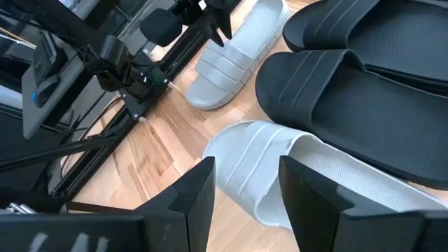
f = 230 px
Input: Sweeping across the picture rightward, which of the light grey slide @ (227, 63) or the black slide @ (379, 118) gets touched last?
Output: the black slide
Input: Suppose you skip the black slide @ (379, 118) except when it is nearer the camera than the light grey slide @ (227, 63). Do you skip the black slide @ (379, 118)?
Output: no
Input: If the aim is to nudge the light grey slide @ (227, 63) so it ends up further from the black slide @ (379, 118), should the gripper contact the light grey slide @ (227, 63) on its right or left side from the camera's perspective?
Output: right
